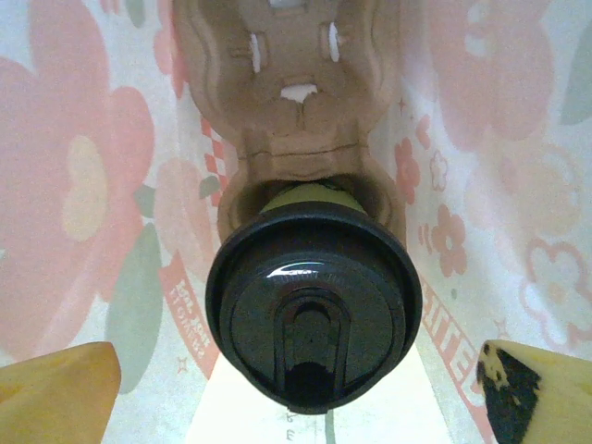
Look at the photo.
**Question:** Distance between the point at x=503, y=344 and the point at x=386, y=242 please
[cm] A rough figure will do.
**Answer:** roughly 6 centimeters

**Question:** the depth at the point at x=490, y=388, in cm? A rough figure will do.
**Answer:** roughly 9 centimeters

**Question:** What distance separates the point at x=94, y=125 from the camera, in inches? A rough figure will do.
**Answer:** roughly 5 inches

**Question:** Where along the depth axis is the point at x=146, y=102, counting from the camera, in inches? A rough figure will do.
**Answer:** roughly 6 inches

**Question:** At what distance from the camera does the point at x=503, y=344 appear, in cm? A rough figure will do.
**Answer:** roughly 8 centimeters

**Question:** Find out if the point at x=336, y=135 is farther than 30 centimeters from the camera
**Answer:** no

